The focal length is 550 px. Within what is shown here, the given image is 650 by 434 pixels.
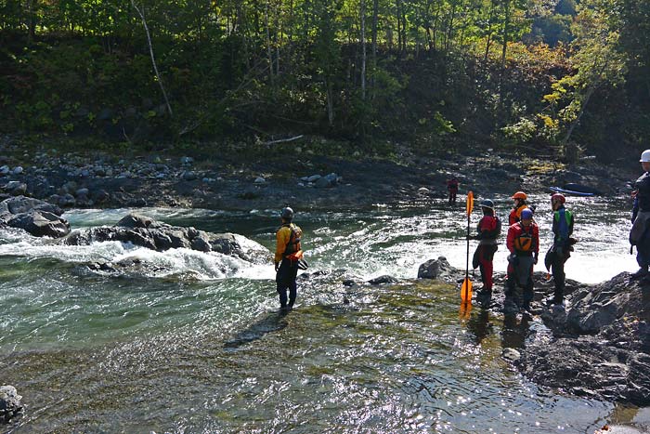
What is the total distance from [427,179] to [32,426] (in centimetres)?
2299

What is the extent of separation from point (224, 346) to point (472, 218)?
571 inches

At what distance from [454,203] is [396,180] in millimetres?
3595

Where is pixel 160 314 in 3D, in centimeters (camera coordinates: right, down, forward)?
(-299, 177, 992)

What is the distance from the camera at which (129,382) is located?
7.18 m

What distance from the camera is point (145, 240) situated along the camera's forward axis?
47.8 feet

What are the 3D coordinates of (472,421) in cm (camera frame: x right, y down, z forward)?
(166, 230, 618)

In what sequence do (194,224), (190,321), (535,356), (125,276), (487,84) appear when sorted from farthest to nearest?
(487,84)
(194,224)
(125,276)
(190,321)
(535,356)

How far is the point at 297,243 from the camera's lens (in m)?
10.1

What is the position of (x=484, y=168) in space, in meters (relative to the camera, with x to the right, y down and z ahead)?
(8.62, -2.62, 29.66)

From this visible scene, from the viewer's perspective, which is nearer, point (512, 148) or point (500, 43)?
point (512, 148)

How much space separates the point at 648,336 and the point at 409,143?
2631 cm

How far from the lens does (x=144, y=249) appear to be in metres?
14.2

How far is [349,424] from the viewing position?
20.2 feet

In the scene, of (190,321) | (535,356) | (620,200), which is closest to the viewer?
(535,356)

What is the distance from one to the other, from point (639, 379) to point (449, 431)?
8.50ft

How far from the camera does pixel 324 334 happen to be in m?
8.82

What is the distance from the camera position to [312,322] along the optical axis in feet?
30.7

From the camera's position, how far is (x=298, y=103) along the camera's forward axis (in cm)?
3234

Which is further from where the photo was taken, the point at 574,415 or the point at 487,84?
the point at 487,84

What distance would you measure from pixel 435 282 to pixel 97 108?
25.5 metres

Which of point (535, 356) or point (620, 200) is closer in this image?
point (535, 356)

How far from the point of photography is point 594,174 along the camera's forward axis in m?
30.4
